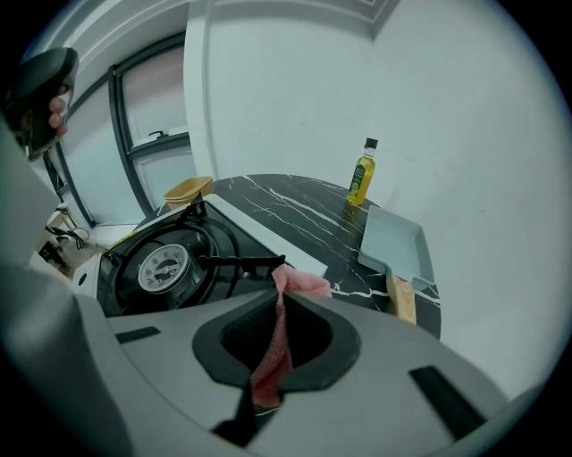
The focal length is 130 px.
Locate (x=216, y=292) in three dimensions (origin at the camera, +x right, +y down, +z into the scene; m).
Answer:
(-0.061, 0.062, 0.108)

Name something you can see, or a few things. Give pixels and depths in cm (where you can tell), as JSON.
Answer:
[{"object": "burner", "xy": [164, 265], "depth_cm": 13.1}, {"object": "pink cloth", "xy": [273, 349]}]

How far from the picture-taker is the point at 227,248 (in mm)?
152

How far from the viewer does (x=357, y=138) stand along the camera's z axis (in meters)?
0.723

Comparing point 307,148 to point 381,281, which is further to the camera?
point 307,148

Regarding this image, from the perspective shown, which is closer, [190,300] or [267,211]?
[190,300]

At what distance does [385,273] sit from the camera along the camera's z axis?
20.8 centimetres

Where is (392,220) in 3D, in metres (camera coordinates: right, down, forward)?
(0.286, -0.010, 0.297)

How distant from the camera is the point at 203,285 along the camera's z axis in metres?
0.107

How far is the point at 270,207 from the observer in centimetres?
38.5

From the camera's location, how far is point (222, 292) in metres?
0.108

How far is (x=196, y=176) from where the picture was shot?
40.85 inches

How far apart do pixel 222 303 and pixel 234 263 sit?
0.154ft

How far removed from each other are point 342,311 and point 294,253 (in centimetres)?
9.1

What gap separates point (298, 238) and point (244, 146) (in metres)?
0.712

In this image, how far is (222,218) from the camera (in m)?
0.196

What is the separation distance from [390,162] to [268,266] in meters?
0.778
